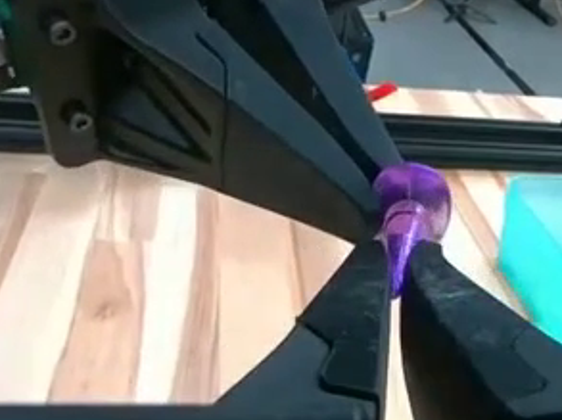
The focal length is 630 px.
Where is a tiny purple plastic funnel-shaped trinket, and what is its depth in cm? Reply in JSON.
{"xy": [411, 185], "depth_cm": 11.2}
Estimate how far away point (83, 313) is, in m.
0.368
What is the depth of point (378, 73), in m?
3.037
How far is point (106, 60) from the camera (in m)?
0.130
